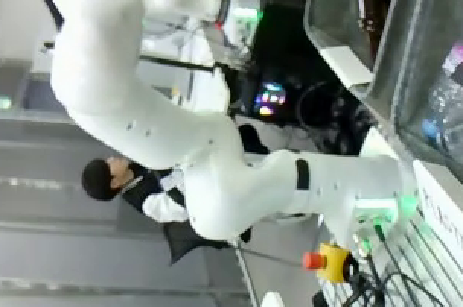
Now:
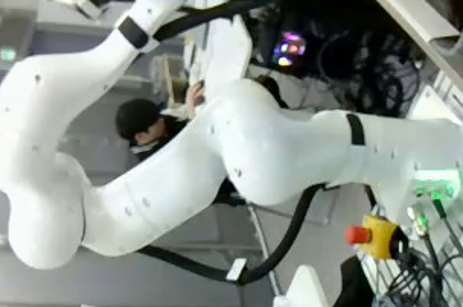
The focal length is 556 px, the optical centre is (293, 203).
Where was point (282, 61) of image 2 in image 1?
[263, 111]
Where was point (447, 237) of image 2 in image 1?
[389, 259]
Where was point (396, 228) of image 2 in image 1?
[348, 254]
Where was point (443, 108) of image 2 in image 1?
[385, 146]
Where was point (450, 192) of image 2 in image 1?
[389, 218]
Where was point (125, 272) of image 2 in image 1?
out of view
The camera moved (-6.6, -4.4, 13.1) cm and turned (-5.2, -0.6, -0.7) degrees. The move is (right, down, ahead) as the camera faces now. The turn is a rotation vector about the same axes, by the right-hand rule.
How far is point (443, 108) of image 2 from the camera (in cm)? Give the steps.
Match in image 1: (385, 146)
Lens distortion: too large to triangulate
Estimated depth ~ 90.3 cm
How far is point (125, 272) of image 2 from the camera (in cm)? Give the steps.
Match in image 1: out of view, so can't triangulate
Estimated depth ~ 353.8 cm
